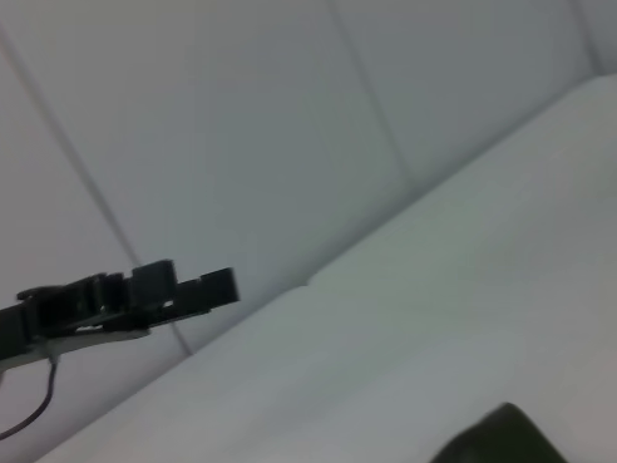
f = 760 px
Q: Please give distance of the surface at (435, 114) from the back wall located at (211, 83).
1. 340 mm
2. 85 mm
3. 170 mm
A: 1
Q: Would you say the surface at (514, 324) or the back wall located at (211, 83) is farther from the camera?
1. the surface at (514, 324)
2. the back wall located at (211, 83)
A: 2
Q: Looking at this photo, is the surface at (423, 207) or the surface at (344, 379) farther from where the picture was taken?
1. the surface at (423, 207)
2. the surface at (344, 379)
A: 1
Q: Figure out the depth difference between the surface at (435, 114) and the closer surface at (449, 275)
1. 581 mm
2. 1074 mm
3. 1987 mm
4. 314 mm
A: 4
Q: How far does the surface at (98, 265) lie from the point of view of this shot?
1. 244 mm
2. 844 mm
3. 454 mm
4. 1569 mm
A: 2
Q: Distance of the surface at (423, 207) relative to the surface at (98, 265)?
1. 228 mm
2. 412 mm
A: 2
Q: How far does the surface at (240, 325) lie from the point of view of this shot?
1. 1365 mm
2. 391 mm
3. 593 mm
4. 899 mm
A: 4
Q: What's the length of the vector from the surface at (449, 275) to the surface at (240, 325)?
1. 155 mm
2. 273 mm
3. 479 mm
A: 2
